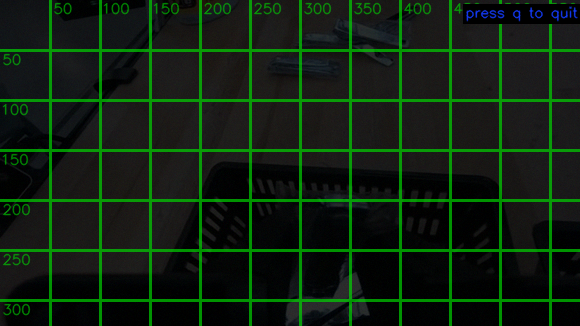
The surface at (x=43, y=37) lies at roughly 2742 mm from the camera.
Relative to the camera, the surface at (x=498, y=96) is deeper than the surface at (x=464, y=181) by 90 mm.
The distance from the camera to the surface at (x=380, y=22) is 307 mm.
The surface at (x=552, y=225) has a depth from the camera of 119 mm.
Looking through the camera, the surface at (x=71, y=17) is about 572 mm away.
